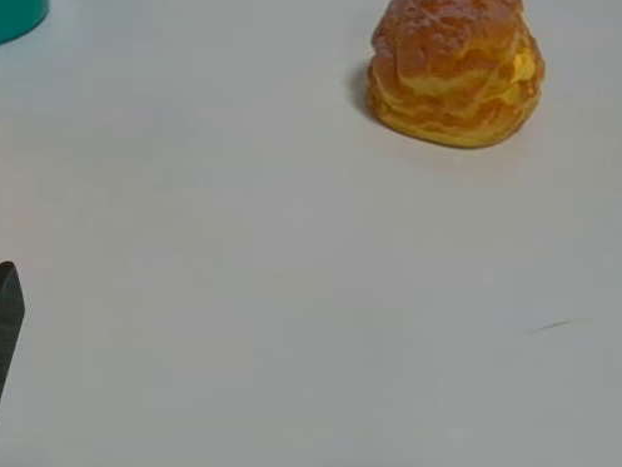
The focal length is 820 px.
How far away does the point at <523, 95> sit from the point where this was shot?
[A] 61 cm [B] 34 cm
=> [B] 34 cm
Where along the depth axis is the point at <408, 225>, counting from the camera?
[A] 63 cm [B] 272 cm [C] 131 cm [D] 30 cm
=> [D] 30 cm
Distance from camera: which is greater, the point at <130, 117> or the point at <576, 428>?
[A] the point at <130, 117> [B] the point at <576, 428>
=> [A] the point at <130, 117>
